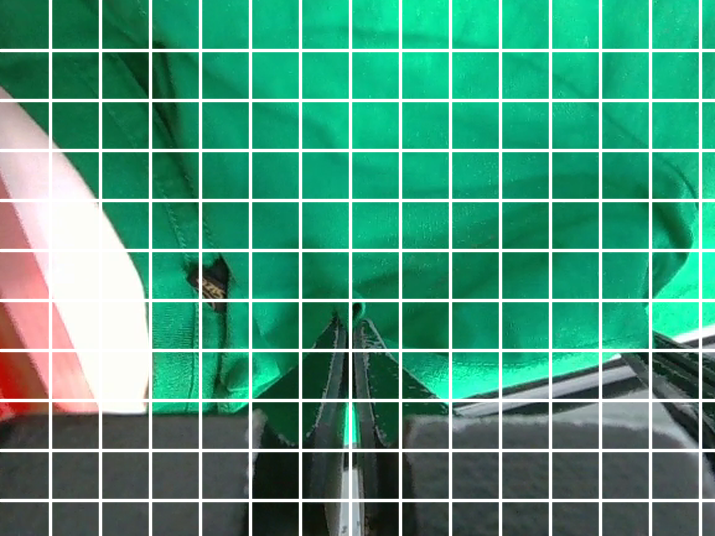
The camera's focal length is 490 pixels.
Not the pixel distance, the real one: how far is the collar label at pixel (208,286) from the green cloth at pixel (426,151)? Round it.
roughly 8 cm

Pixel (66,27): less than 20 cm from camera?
yes

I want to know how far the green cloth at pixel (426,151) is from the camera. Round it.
roughly 15 cm

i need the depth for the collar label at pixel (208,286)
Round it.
roughly 14 cm

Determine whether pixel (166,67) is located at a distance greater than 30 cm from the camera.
no

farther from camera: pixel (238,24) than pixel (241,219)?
no

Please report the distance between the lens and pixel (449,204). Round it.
roughly 17 cm

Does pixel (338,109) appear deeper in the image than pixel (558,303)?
no

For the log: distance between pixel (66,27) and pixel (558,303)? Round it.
roughly 18 cm

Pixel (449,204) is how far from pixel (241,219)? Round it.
roughly 7 cm

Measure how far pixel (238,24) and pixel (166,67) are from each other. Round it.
roughly 2 cm

